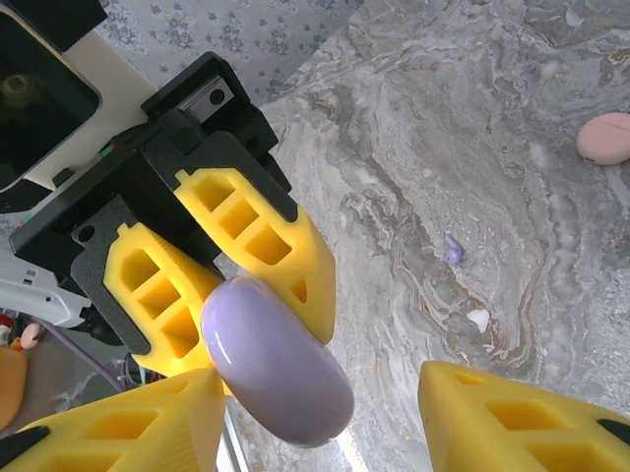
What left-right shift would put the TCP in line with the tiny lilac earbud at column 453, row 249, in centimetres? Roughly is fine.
right: 14 cm
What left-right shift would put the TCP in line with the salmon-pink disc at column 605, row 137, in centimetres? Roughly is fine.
right: 26 cm
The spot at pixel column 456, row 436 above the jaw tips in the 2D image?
no
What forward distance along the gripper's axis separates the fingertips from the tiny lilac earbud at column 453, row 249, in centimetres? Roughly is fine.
27 cm
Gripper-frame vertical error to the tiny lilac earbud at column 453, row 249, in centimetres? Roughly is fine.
down: 10 cm
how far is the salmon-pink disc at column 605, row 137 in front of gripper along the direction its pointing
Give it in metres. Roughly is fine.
0.28 m
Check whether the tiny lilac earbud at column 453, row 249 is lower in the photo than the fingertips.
no
